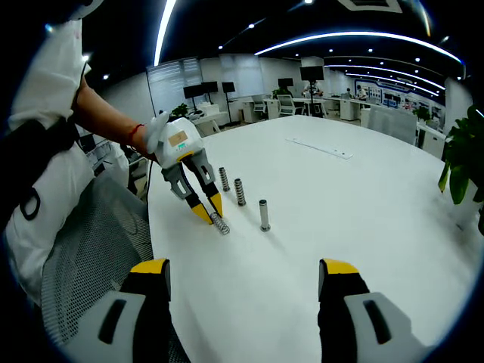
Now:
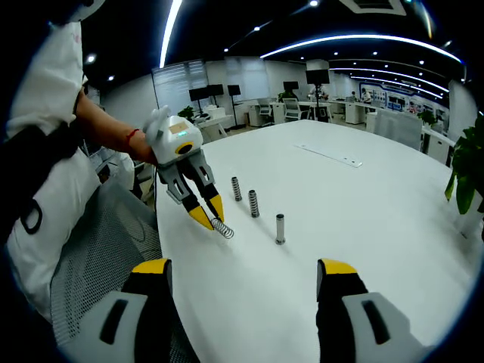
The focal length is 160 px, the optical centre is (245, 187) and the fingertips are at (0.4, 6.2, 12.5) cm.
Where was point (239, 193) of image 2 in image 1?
[226, 183]
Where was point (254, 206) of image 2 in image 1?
[240, 195]
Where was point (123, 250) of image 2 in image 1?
[116, 242]
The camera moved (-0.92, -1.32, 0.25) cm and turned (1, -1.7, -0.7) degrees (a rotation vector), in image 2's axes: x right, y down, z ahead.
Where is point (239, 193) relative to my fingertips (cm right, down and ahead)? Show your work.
In image 1: (226, 183)
Lens distortion: small
With the camera's turn undone = (226, 183) rotated by (-1, 1.7, 0.7) degrees = (231, 186)
Disparity in x = 231 − 239 = -8 px, too small to triangulate
Estimated depth ≈ 36.9 cm
Right of the camera = (x − centre x) × depth / focal length = (239 − 245) × 36.9 / 160 = -1.4 cm
Down from the camera = (y − centre y) × depth / focal length = (193 − 187) × 36.9 / 160 = 1.4 cm
Offset = (right, down, depth) − fingertips = (-1.4, 1.4, 36.9) − (0.4, 6.2, 12.5) = (-1.8, -4.8, 24.4) cm
Would closing now pinch that exact spot? no
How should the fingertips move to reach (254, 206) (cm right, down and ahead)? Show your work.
In image 1: (240, 195)
Lens distortion: small
With the camera's turn undone = (240, 195) rotated by (-1, 1.7, 0.7) degrees = (245, 198)
Disparity in x = 245 − 254 = -9 px, too small to triangulate
Estimated depth ≈ 30.7 cm
Right of the camera ≈ 1.8 cm
Down from the camera ≈ 3.8 cm
Offset = (right, down, depth) − fingertips = (1.8, 3.8, 30.7) − (0.4, 6.2, 12.5) = (1.4, -2.4, 18.2) cm
Would closing now pinch that exact spot? no
